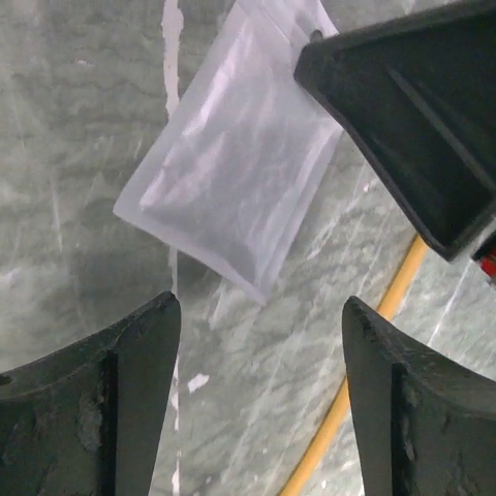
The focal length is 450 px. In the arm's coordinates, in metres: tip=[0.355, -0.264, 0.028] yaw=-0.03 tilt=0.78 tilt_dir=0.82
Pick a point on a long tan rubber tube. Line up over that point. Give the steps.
Long tan rubber tube: pixel (396, 289)
Spot straight below the gripper: (228, 280)
Error right in the picture ~ 0.090 m
Error up in the picture ~ -0.022 m
Picture right, in the arm's axes = (cos(yaw), sin(yaw)) = (cos(-0.03), sin(-0.03)) = (1.000, -0.030)
Picture up, in the arm's axes = (-sin(yaw), cos(yaw)) = (0.030, 1.000)
Move = error right * picture right + error up * picture up = 0.090 * (1.000, -0.030) + (-0.022) * (0.030, 1.000) = (0.089, -0.025) m
New position = tip + move = (0.355, -0.264) + (0.089, -0.025) = (0.444, -0.289) m
Length of the move = sqrt(0.089**2 + (-0.025)**2) = 0.092 m
Lined up before the move (within 0.02 m)? 0.092 >= 0.02, so no
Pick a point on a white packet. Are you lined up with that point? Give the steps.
White packet: pixel (219, 190)
Spot straight below the gripper: (228, 280)
Error right in the picture ~ -0.003 m
Error up in the picture ~ 0.035 m
Picture right, in the arm's axes = (cos(yaw), sin(yaw)) = (cos(-0.03), sin(-0.03)) = (1.000, -0.030)
Picture up, in the arm's axes = (-sin(yaw), cos(yaw)) = (0.030, 1.000)
Move = error right * picture right + error up * picture up = -0.003 * (1.000, -0.030) + 0.035 * (0.030, 1.000) = (-0.002, 0.035) m
New position = tip + move = (0.355, -0.264) + (-0.002, 0.035) = (0.353, -0.229) m
Length of the move = sqrt((-0.002)**2 + 0.035**2) = 0.035 m
Lined up (within 0.02 m)? 0.035 >= 0.02, so no
